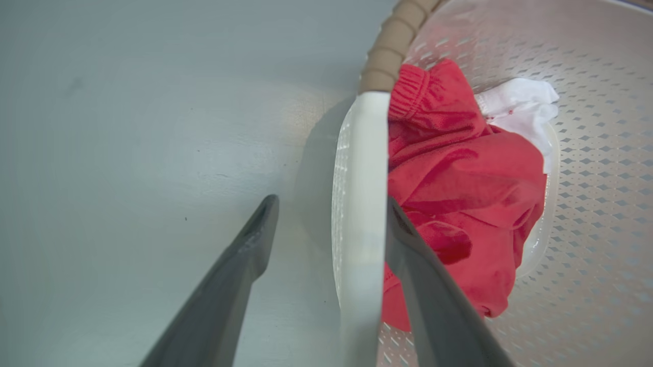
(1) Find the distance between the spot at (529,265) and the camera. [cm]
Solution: around 25.0 cm
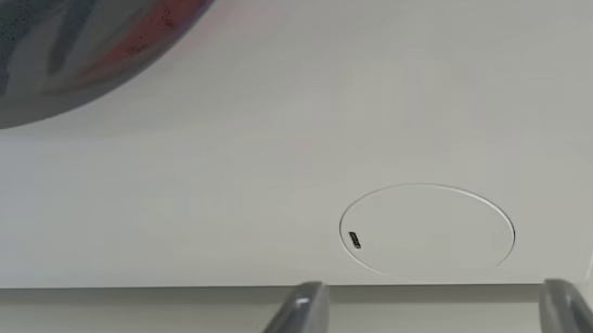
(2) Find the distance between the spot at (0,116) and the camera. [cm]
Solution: around 28.3 cm
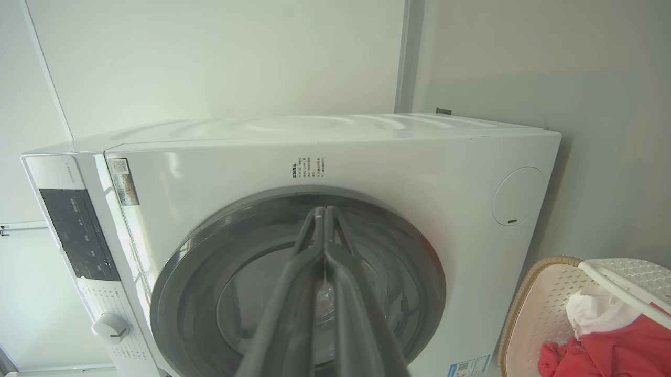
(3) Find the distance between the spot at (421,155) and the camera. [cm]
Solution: around 40.0 cm
